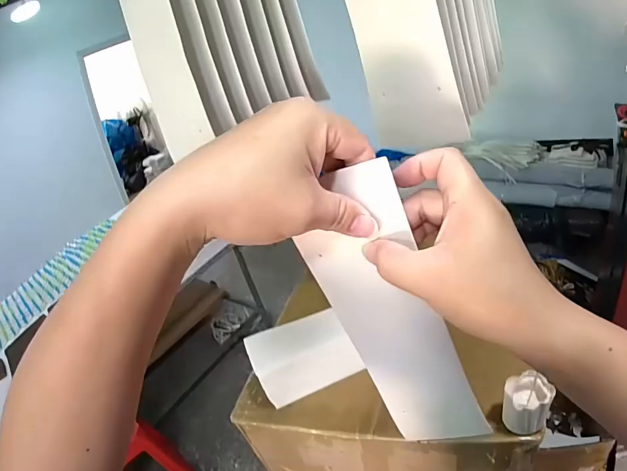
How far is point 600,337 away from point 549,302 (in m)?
0.04

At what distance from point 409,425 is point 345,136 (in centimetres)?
28.8

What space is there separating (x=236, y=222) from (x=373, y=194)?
94 mm

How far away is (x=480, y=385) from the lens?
0.52m

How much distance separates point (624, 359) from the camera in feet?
0.59

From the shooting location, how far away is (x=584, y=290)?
153.9 centimetres

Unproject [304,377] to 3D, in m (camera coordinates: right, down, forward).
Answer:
(-0.020, 0.222, 0.617)

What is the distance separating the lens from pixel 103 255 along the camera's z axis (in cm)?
19.1

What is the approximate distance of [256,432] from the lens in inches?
24.71

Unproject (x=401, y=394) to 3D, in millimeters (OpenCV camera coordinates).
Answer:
(77, 145, 347)

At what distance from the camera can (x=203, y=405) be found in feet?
6.08

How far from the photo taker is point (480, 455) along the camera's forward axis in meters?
0.49

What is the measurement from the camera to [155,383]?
1.96m

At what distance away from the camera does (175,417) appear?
1.79 meters

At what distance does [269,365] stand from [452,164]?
0.47 meters

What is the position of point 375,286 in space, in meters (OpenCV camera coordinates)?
(0.044, 0.037, 0.290)
